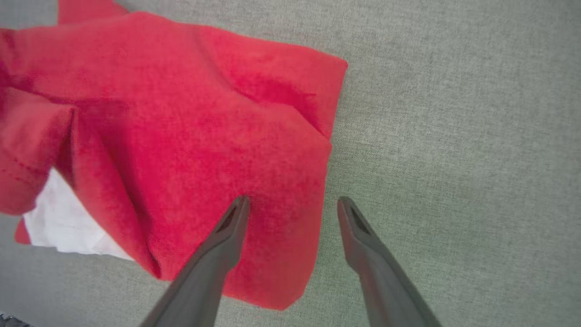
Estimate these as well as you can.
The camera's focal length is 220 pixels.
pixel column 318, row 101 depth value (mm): 109
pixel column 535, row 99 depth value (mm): 131
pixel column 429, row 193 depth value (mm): 131
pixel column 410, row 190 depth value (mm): 132
